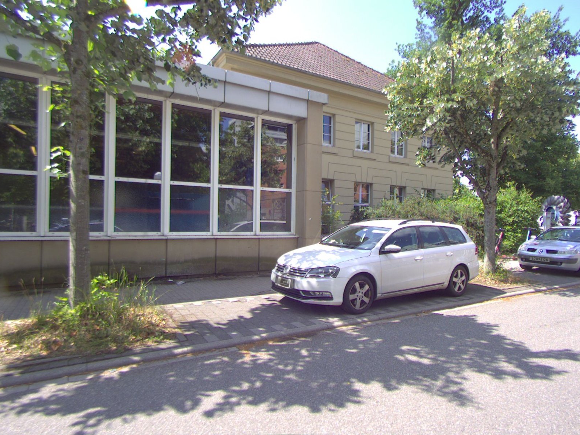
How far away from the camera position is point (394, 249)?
5911mm

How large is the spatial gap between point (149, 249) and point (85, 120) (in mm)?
3982

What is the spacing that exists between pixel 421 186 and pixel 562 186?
12.8 meters

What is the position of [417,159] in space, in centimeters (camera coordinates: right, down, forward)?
(358, -157, 1005)

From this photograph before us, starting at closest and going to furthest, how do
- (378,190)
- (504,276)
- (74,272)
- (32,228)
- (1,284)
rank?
(74,272), (1,284), (32,228), (504,276), (378,190)

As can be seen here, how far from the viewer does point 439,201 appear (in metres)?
16.9

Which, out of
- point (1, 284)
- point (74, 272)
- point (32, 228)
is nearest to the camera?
point (74, 272)

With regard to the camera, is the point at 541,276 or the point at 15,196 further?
the point at 541,276

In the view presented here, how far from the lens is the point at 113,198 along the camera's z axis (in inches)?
304

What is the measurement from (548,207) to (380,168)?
43.1 ft

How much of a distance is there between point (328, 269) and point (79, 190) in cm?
362

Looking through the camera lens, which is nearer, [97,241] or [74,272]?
[74,272]

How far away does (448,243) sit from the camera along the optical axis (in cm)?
713

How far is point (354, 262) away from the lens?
5.71 metres

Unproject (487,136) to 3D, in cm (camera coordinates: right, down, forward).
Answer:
(514, -203, 931)

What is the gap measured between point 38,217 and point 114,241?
142cm

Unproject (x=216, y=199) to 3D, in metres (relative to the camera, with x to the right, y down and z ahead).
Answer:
(-1.81, -0.41, 8.84)

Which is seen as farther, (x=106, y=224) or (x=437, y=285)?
(x=106, y=224)

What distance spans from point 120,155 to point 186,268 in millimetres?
19810

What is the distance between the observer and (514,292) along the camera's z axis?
7.65 metres

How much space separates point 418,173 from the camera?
69.2 ft

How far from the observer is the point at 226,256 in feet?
29.2

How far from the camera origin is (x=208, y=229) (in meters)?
8.84
